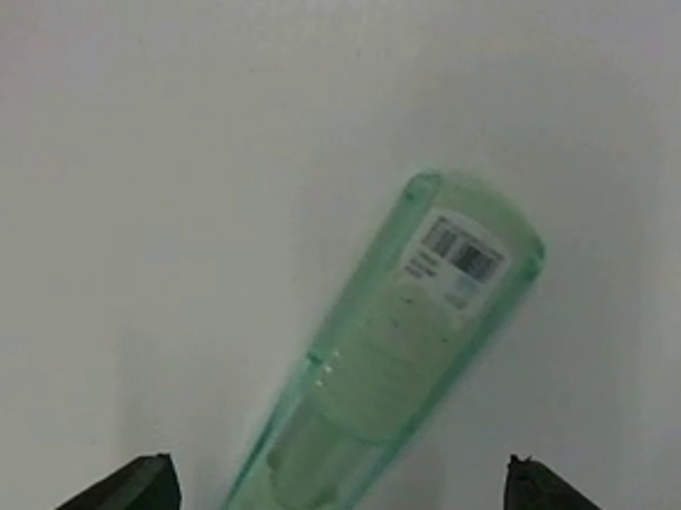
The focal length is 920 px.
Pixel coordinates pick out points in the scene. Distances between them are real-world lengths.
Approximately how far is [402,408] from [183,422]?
0.144 ft

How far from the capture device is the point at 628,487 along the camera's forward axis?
0.17 metres

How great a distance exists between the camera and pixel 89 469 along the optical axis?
180 millimetres

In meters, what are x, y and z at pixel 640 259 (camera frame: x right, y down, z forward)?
(0.055, 0.001, 0.165)

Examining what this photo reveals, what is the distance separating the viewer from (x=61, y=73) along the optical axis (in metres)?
0.17

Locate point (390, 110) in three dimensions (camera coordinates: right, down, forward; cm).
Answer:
(0.9, -2.5, 16.3)

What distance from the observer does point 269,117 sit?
0.16 m

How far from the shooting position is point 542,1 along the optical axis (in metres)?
0.16

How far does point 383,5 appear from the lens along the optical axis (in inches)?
6.28

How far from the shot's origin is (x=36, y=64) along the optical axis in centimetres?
16.5

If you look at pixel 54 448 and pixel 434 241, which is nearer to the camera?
pixel 434 241

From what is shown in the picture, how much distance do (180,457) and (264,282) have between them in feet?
0.13

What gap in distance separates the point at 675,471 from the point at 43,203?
0.427ft

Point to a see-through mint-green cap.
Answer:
(378,366)

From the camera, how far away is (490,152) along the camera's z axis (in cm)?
16.3

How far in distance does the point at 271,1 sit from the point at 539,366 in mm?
81
